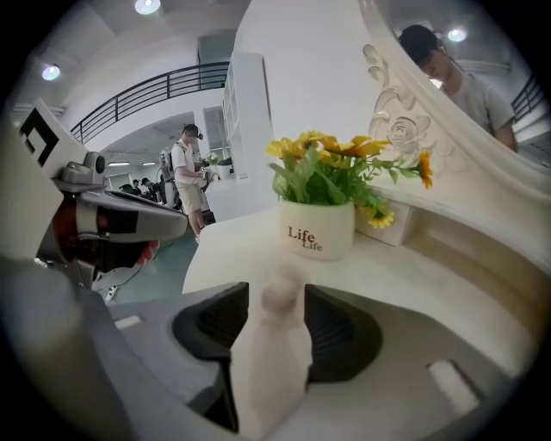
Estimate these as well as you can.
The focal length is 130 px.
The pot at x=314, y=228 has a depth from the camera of 15.6 centimeters.
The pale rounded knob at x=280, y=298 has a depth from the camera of 12.7 centimeters.
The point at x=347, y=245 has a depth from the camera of 16.4 centimeters.
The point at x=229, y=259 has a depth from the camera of 19.4 centimeters.
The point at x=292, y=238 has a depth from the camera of 17.9 centimeters.
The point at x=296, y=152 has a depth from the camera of 15.7 centimeters.
